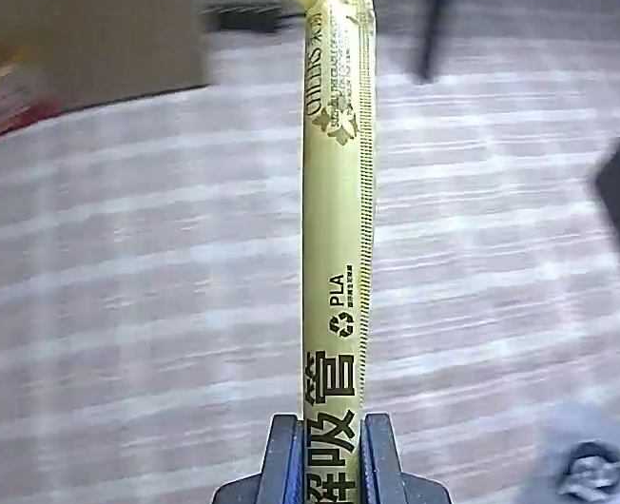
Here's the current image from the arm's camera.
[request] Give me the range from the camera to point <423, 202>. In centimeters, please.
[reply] Maybe 33.4 cm.
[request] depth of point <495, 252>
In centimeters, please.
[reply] It's roughly 32.1 cm from the lens.
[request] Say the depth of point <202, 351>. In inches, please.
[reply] Roughly 11.0 in from the viewpoint.
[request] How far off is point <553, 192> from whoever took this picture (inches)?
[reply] Roughly 13.6 in.
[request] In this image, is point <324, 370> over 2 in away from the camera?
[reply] Yes
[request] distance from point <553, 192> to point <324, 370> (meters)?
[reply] I'd say 0.287 m.
